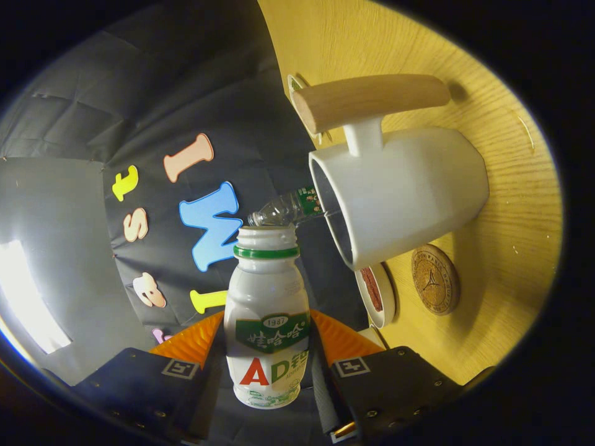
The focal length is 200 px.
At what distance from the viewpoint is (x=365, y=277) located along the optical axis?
0.983 ft

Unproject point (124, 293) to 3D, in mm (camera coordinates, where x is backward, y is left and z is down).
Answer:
(-903, 1136, 542)

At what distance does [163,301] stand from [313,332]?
3.467 ft

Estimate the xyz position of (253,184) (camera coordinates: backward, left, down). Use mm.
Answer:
(-764, 169, -171)

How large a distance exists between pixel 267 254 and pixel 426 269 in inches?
4.98

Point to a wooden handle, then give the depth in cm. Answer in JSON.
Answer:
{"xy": [369, 99], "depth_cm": 4.8}

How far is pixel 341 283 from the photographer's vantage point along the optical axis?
69.6 cm

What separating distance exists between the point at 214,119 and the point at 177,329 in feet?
4.011

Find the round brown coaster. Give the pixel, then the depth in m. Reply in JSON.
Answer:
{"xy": [434, 279], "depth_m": 0.122}

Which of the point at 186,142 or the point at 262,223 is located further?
the point at 186,142

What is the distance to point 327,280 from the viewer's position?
27.61 inches

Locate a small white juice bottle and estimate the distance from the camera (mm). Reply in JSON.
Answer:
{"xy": [267, 310], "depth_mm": 92}

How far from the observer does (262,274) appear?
98 millimetres

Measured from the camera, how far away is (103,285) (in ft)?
3.136

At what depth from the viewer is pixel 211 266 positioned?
0.773 meters

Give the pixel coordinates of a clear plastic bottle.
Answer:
(286, 209)

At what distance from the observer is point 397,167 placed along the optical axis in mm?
67

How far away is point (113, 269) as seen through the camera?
920 millimetres

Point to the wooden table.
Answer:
(499, 260)

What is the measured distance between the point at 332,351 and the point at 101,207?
1.649 metres

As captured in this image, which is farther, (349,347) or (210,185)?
(210,185)

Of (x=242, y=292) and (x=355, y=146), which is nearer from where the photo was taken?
(x=355, y=146)

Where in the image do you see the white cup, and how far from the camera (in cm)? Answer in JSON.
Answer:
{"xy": [400, 192], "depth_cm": 6.7}
